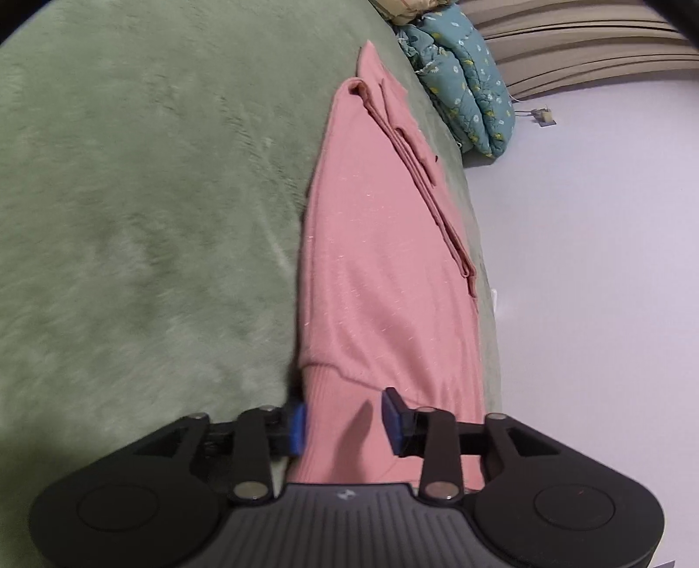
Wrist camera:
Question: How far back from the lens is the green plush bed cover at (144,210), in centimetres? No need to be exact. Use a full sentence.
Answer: Measured from the camera, the green plush bed cover at (144,210) is 10 centimetres away.

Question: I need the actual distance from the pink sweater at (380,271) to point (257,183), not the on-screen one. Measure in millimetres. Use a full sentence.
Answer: The straight-line distance between the pink sweater at (380,271) and point (257,183) is 106 millimetres.

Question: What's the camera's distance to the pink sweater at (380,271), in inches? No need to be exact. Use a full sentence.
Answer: In this image, the depth of the pink sweater at (380,271) is roughly 9 inches.

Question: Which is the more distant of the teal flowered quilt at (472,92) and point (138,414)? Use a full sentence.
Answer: In this photo, of the teal flowered quilt at (472,92) and point (138,414), the more distant one is the teal flowered quilt at (472,92).

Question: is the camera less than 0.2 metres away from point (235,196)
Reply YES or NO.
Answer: YES

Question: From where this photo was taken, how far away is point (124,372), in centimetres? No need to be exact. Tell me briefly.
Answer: Point (124,372) has a depth from the camera of 9 centimetres.

